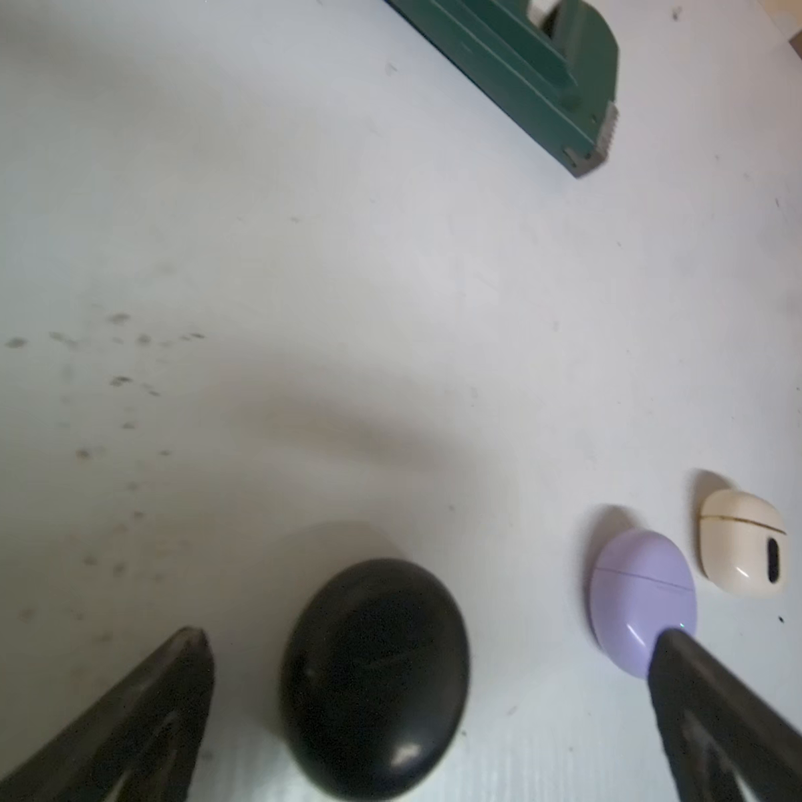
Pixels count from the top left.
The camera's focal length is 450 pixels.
Relative to the gripper's current aim, how far over and up or down is the shut black case seen at (375, 680)? Tell me briefly. -> Just 1.3cm to the left and 0.9cm down.
